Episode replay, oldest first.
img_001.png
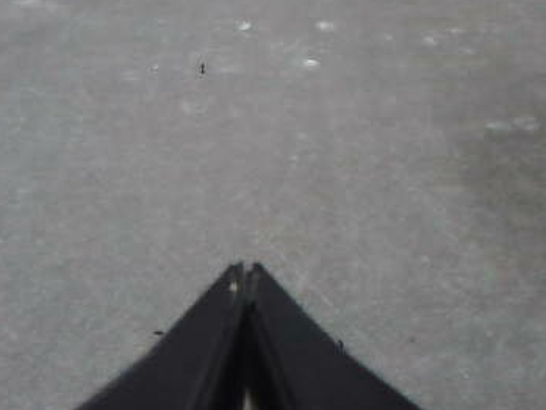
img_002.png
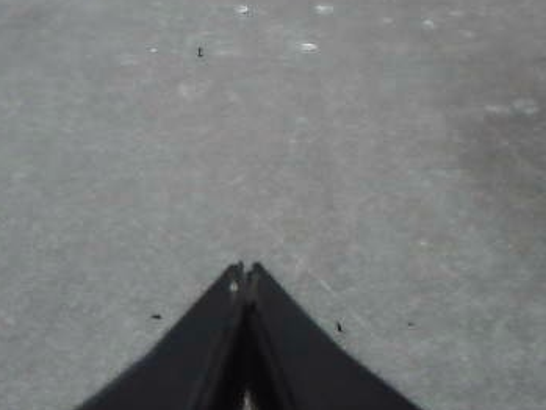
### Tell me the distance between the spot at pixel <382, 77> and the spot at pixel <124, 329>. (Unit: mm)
about 252 mm

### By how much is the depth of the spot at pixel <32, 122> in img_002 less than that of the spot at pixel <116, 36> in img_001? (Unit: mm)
126 mm

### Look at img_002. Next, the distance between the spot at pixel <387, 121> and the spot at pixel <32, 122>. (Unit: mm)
about 201 mm

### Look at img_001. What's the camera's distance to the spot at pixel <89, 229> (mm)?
about 332 mm

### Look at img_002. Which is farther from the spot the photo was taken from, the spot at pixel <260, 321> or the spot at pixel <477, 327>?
the spot at pixel <477, 327>

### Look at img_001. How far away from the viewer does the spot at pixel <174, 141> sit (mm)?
about 398 mm

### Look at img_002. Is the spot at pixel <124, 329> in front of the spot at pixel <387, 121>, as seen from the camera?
yes

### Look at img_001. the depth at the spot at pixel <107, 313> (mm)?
about 290 mm

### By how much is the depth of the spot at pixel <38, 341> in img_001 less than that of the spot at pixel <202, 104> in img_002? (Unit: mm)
138 mm

